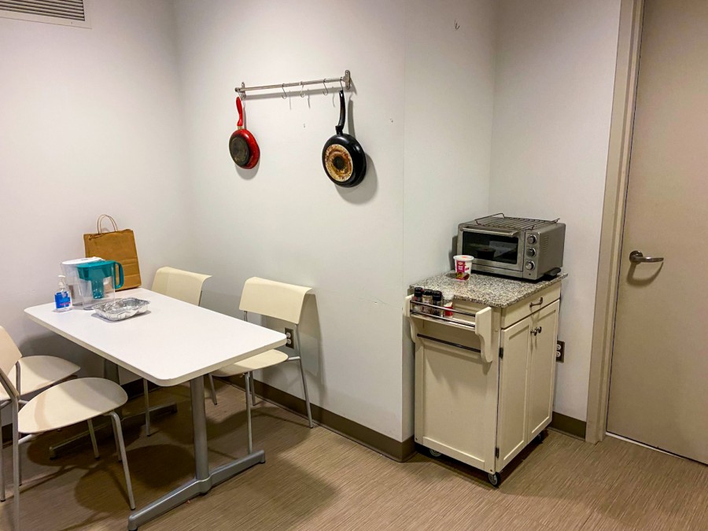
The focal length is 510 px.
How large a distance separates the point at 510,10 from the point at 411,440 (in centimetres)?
225

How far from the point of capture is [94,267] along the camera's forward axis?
265 cm

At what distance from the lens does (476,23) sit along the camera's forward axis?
2.51 meters

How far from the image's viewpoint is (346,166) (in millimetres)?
2381

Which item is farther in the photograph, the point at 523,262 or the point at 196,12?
the point at 196,12

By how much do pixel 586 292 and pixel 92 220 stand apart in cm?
278

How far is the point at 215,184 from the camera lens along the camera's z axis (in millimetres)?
3219

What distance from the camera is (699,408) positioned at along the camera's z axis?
94.6 inches

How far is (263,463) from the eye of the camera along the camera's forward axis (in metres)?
2.53

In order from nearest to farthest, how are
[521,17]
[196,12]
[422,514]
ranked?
[422,514]
[521,17]
[196,12]

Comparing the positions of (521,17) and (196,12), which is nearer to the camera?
(521,17)

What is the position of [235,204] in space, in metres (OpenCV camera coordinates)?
(-0.73, -0.38, 3.11)

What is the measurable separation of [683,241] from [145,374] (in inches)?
93.4

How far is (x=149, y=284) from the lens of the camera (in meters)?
3.30

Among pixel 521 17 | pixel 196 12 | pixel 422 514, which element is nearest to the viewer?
pixel 422 514

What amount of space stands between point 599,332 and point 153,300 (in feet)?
7.75

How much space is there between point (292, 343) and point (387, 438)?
79cm

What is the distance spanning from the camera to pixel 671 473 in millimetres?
2381

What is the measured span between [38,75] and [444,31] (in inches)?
83.8

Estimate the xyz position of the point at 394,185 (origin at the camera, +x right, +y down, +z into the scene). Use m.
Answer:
(0.18, -0.36, 2.29)

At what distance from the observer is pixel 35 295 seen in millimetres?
2816

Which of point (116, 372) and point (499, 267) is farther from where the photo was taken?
point (116, 372)

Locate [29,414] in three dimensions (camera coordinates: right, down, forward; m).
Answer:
(-1.34, 0.62, 2.09)
